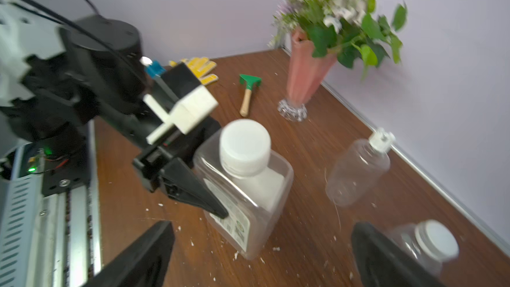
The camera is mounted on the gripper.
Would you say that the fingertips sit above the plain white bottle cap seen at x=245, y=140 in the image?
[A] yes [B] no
[B]
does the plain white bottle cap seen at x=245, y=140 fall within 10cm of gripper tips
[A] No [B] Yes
[B]
